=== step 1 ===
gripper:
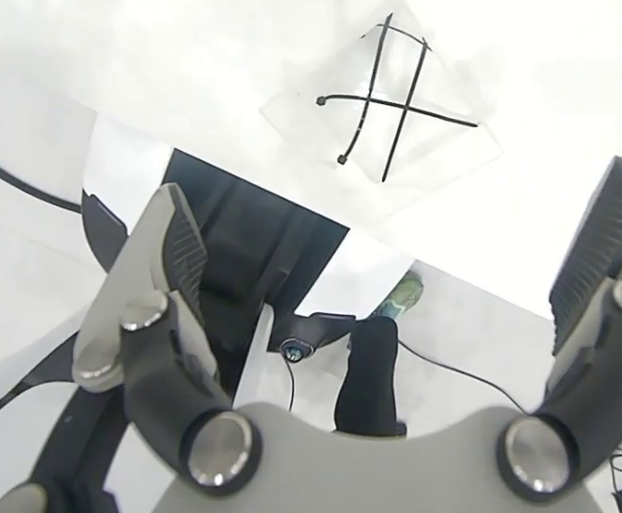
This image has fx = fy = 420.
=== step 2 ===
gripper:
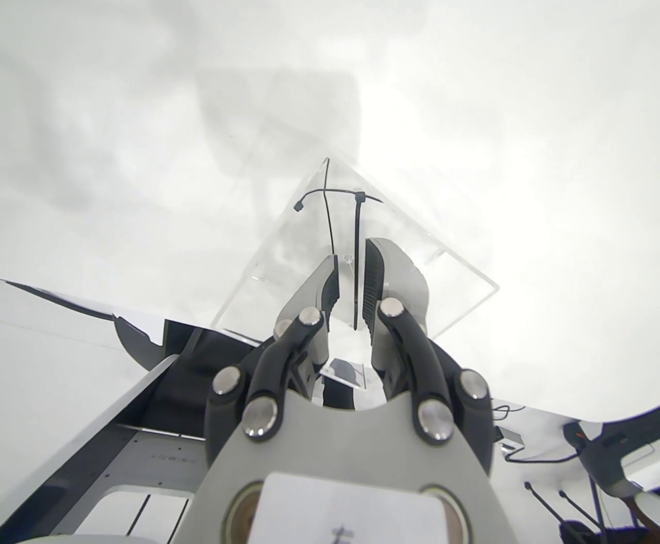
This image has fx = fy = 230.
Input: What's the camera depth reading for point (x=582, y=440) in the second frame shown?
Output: 1427 millimetres
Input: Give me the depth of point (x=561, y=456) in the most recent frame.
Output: 1720 millimetres
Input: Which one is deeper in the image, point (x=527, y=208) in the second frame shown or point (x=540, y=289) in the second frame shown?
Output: point (x=540, y=289) in the second frame shown
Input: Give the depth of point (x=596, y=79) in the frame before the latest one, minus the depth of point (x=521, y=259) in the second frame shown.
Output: 42 millimetres
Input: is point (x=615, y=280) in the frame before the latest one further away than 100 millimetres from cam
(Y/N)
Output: N
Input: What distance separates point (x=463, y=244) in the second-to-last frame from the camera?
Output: 288 millimetres
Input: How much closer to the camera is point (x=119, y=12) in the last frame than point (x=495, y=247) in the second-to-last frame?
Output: 198 millimetres
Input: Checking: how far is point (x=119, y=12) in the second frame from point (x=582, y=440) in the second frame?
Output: 2394 millimetres
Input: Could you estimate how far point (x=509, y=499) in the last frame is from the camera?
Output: 2124 millimetres
